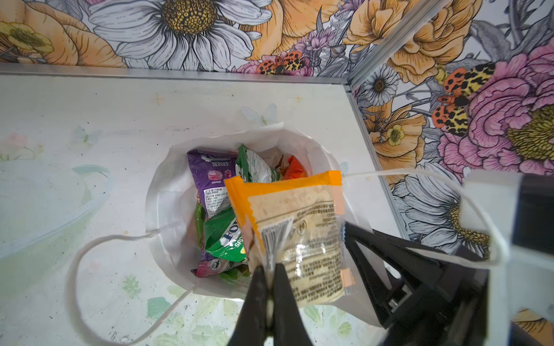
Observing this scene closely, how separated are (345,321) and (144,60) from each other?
0.717 m

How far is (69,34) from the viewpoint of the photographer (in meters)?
0.361

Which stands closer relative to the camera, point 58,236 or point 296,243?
point 296,243

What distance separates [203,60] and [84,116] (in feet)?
0.907

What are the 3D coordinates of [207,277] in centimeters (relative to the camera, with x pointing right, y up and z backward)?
(-6.5, -10.8, -20.3)

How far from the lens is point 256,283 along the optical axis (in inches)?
3.13

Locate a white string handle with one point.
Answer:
[99, 242]

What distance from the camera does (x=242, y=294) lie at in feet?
0.627

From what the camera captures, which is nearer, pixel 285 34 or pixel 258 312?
pixel 258 312

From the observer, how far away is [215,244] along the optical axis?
180mm

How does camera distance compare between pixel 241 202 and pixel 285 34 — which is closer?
pixel 241 202

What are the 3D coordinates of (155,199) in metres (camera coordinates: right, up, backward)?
(-0.112, -0.031, -0.190)

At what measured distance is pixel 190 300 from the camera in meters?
0.344

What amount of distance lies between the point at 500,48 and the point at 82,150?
86.2cm

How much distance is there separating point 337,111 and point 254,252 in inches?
24.34

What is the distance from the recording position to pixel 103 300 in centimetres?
30.7

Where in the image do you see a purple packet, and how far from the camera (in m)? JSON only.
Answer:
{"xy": [210, 176], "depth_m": 0.219}

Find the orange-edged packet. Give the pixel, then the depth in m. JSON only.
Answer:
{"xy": [299, 221], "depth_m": 0.106}

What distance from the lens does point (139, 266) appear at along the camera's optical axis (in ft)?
1.099

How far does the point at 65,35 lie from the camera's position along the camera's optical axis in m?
0.362
